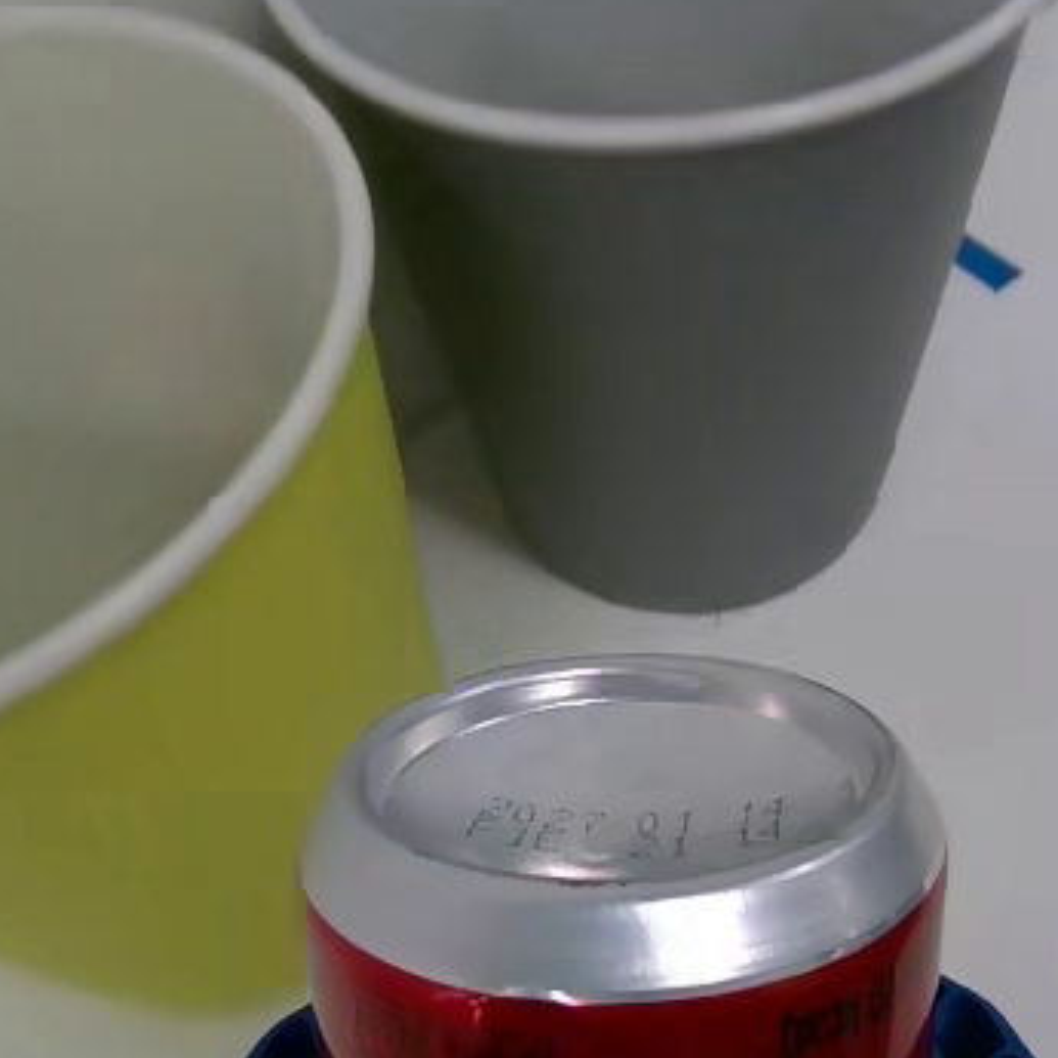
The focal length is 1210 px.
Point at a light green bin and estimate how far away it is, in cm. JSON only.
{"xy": [127, 535], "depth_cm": 39.9}
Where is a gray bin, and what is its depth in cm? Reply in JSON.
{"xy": [682, 151], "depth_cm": 25.7}
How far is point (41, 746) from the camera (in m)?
0.206
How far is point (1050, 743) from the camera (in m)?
0.404
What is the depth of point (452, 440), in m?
0.488
